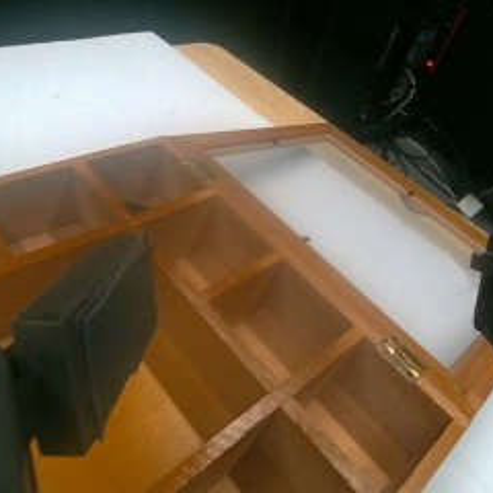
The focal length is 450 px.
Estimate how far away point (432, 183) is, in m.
1.787
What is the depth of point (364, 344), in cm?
23.3
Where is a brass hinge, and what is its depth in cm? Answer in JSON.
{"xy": [395, 352], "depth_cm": 23.0}
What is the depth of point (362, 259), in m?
0.350
